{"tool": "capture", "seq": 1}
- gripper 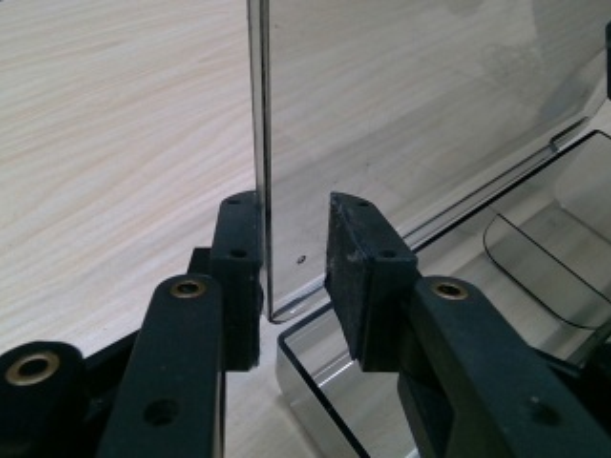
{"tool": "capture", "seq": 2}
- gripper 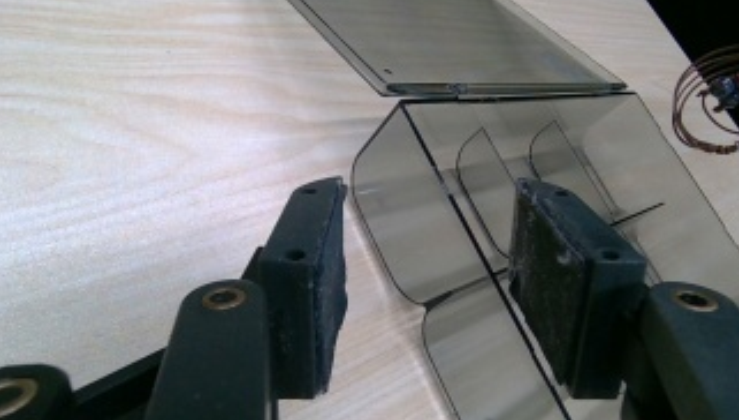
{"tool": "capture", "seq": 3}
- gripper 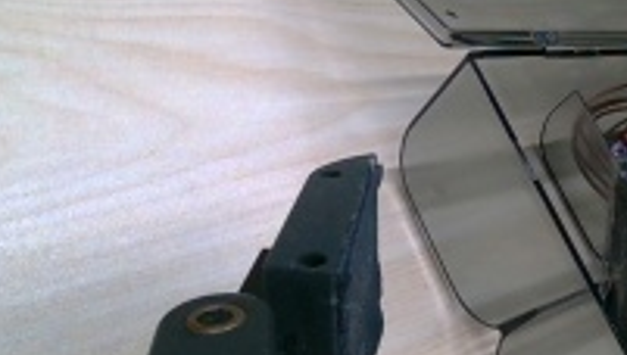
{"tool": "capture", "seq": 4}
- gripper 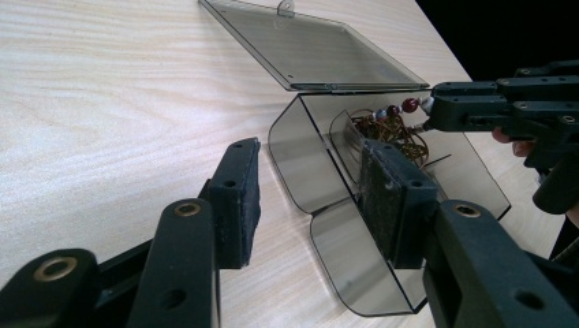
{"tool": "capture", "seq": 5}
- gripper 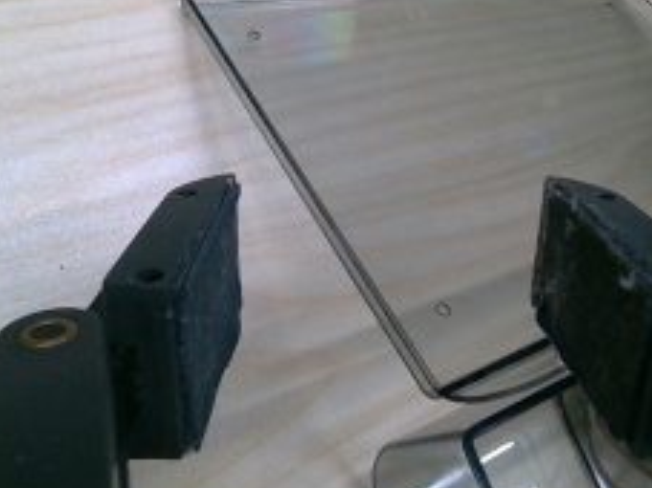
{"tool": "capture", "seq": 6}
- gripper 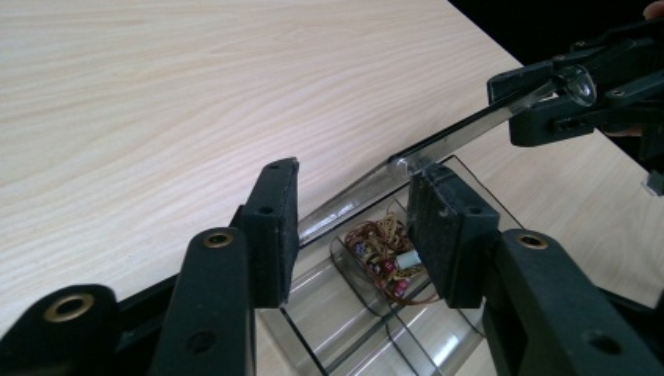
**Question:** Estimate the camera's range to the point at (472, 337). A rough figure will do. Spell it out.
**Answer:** twenty-four centimetres

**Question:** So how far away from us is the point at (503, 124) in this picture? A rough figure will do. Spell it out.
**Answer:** forty centimetres

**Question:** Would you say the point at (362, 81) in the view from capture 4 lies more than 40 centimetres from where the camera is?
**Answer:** no

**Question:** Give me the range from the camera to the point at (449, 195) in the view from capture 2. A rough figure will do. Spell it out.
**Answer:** fifteen centimetres

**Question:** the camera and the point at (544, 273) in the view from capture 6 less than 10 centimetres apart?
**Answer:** yes

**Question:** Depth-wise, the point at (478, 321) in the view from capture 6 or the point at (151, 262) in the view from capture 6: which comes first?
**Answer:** the point at (151, 262) in the view from capture 6

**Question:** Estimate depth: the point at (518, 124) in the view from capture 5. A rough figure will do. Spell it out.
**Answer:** twenty centimetres

